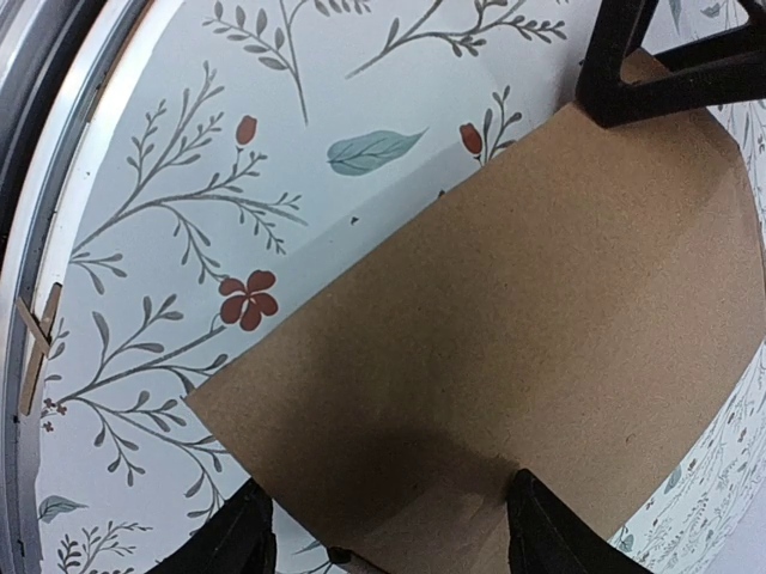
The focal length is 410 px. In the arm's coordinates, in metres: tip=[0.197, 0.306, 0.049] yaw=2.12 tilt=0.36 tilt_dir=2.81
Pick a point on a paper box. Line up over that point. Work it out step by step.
Paper box: pixel (559, 323)
Where the gripper would land: (389, 495)
Offset right in the image ~ 0.042 m
Offset up in the image ~ 0.042 m
Image right, in the arm's axes = (cos(yaw), sin(yaw)) = (cos(2.12), sin(2.12)) = (-0.522, 0.853)
Image up, in the arm's axes = (-sin(yaw), cos(yaw)) = (-0.853, -0.522)
Move = offset right * image right + offset up * image up = 0.042 * (-0.522, 0.853) + 0.042 * (-0.853, -0.522) = (-0.058, 0.014) m
Target = tip + move = (0.197, 0.306) + (-0.058, 0.014) = (0.139, 0.320) m
Length of the move = sqrt((-0.058)**2 + 0.014**2) = 0.060 m
Lined up before the move (within 0.02 m)? 0.060 >= 0.02, so no
